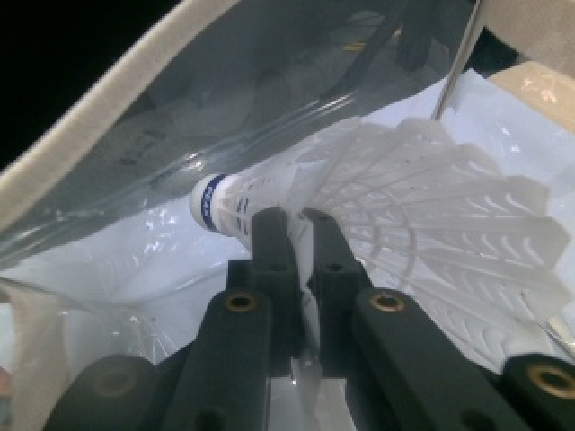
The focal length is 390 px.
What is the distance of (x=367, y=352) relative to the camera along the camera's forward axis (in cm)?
6.6

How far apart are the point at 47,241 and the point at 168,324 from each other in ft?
0.453

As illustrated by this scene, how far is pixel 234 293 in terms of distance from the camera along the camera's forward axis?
0.074 meters

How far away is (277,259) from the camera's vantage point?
0.085 meters

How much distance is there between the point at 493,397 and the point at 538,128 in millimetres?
371

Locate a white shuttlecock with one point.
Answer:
[432,216]

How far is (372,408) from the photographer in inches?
2.65

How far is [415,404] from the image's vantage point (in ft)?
0.168

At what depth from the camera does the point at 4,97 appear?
78.2 centimetres

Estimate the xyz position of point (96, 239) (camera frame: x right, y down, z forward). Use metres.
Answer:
(-0.160, 0.020, 0.314)

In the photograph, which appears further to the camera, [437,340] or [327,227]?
[327,227]

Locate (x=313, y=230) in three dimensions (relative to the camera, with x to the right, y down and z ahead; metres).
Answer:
(0.006, 0.004, 0.099)

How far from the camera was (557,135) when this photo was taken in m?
0.350

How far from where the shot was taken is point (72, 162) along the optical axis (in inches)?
3.19

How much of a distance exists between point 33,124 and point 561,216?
3.239ft

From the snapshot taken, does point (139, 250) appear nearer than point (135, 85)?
No

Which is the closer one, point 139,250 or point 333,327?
point 333,327

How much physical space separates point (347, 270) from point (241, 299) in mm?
22
